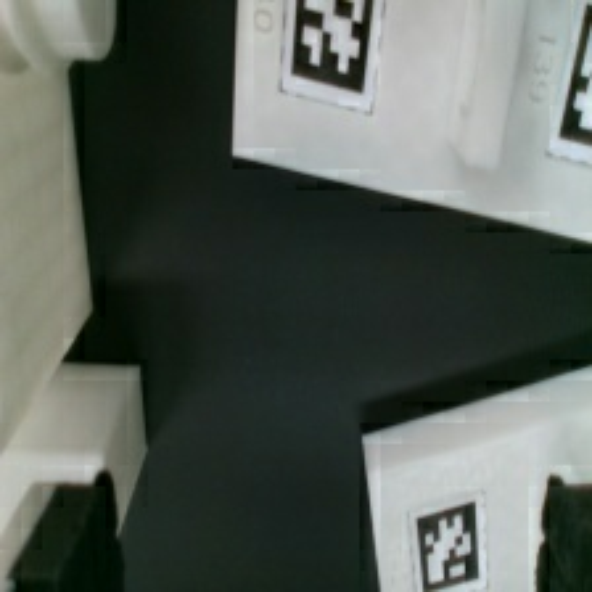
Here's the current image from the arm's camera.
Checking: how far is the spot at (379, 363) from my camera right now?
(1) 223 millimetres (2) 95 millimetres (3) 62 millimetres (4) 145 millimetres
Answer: 4
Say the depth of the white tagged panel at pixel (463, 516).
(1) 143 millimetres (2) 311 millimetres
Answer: 1
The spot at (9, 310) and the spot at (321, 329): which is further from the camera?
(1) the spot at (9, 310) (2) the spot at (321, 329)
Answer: 2
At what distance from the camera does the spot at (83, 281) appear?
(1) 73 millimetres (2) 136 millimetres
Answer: 2
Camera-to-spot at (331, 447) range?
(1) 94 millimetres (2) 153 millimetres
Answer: 2
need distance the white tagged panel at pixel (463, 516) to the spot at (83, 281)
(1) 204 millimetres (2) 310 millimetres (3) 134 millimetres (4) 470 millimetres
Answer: 3
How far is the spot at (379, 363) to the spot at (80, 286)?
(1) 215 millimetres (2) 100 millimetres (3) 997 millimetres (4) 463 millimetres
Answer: 2
